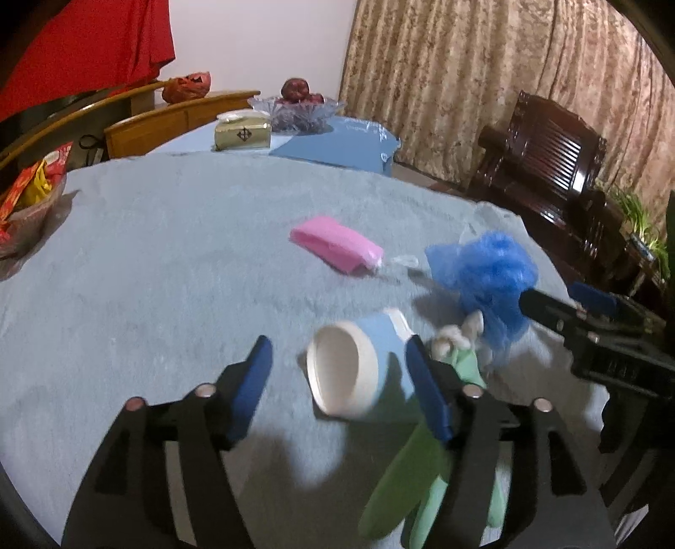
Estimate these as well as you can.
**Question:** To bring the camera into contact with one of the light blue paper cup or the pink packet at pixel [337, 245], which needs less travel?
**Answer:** the light blue paper cup

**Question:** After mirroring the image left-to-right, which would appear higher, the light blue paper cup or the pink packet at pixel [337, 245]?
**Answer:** the pink packet

